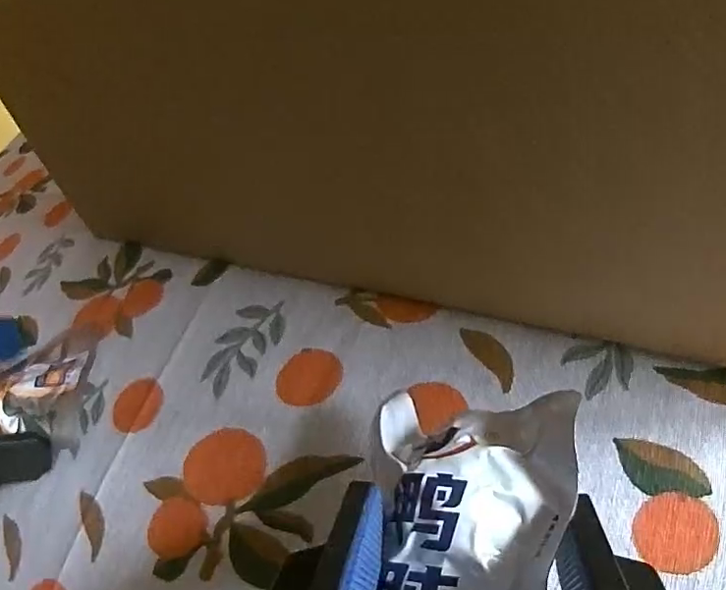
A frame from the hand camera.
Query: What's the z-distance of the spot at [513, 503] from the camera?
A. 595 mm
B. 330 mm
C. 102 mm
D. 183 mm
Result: C.
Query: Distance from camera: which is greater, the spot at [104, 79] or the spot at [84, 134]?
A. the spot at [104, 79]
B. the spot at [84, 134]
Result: B.
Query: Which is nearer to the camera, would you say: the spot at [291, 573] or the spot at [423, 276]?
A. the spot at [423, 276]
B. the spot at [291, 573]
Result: B.
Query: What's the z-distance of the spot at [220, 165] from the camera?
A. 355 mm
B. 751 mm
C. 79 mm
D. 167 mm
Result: D.
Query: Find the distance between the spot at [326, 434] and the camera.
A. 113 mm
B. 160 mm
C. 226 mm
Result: B.
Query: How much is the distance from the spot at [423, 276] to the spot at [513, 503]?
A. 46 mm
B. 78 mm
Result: B.
